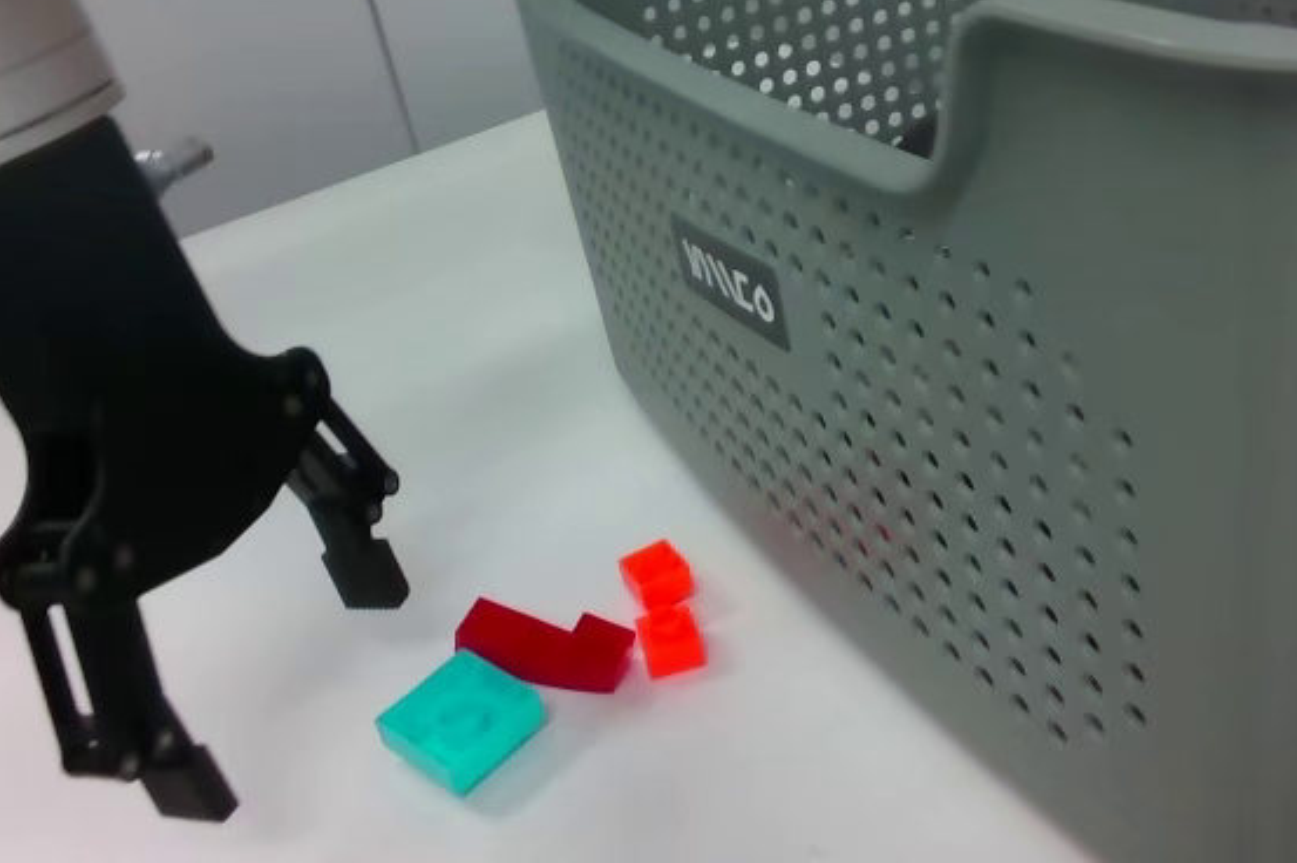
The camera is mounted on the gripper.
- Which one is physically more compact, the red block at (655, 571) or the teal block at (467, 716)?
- the red block
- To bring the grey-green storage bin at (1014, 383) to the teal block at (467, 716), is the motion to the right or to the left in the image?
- left
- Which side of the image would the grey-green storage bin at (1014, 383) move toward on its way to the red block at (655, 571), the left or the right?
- left
